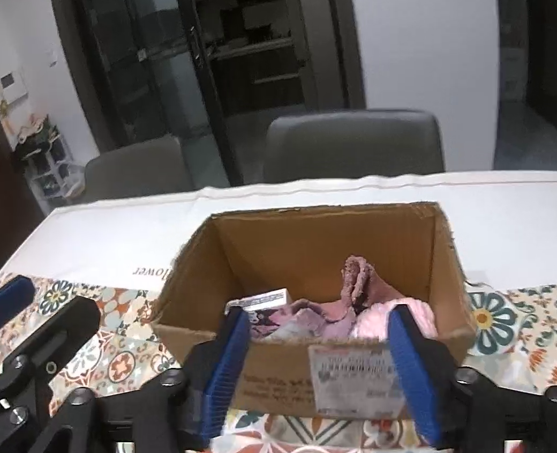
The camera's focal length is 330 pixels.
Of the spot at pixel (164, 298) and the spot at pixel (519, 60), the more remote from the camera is the spot at pixel (519, 60).
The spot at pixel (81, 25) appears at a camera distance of 135.9 centimetres.
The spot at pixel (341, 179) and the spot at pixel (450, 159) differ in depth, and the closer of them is the spot at pixel (341, 179).
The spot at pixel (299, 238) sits 32.4 centimetres from the camera.
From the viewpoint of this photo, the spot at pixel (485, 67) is 102.2 centimetres away.
